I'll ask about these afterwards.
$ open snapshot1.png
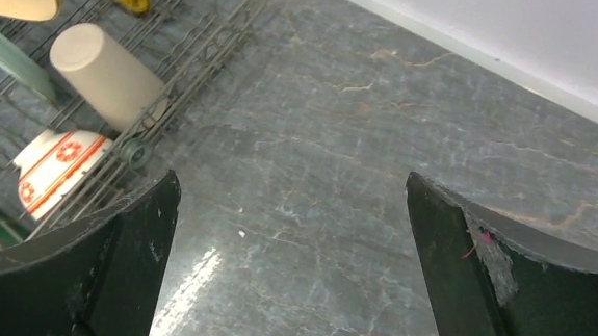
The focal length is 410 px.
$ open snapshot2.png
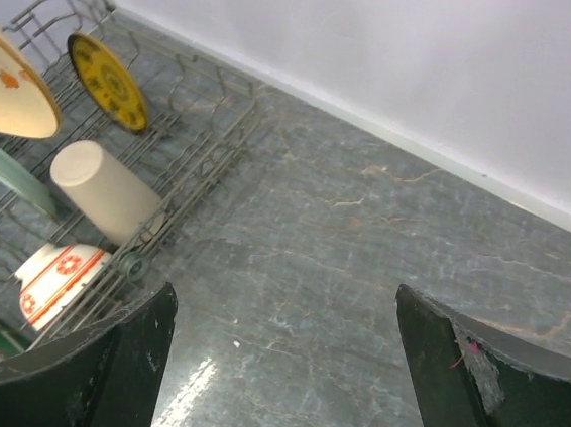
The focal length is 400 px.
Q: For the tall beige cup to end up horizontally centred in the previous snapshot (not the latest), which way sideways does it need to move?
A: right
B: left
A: A
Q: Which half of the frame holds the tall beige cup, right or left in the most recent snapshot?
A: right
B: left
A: B
